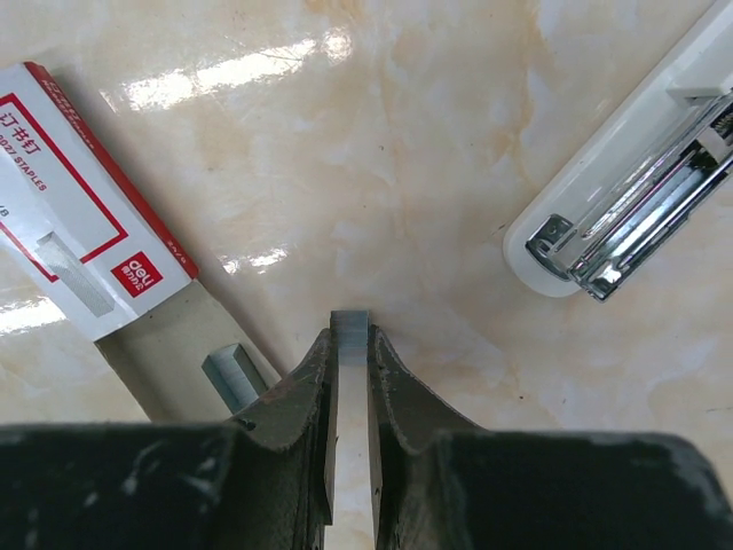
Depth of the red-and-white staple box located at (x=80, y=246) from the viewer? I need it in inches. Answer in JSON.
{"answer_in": 4.8}
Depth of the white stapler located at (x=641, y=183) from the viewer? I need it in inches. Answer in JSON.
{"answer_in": 4.4}
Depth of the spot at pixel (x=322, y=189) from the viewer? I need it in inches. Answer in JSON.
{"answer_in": 5.3}
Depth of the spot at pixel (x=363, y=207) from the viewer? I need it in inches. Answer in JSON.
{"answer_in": 5.4}
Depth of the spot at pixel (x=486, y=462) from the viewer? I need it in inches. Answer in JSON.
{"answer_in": 1.3}
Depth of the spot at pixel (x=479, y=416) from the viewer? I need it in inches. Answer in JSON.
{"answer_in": 6.6}
